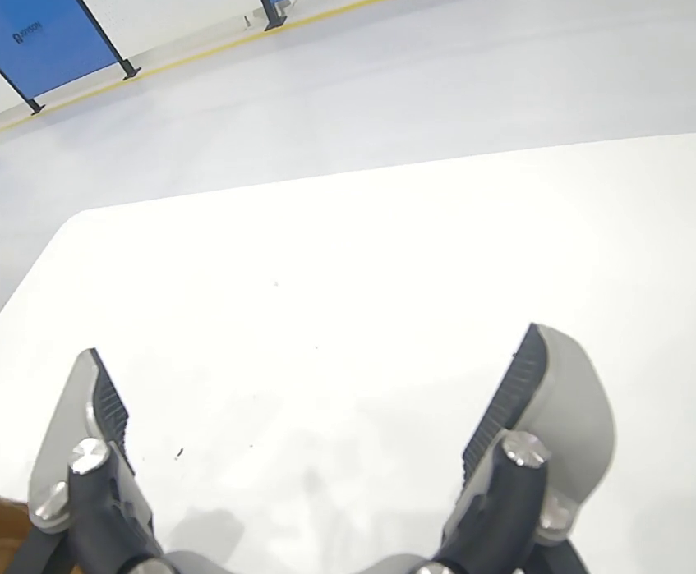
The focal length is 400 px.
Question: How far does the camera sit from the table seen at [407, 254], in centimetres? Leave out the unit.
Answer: 43.4

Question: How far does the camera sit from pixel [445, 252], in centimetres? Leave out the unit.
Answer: 42.4

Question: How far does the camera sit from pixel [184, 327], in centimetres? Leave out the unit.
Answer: 44.9

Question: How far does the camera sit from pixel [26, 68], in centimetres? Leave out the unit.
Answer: 346.2

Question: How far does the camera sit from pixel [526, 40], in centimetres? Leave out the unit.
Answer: 191.2

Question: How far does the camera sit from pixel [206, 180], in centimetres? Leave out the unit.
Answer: 200.6

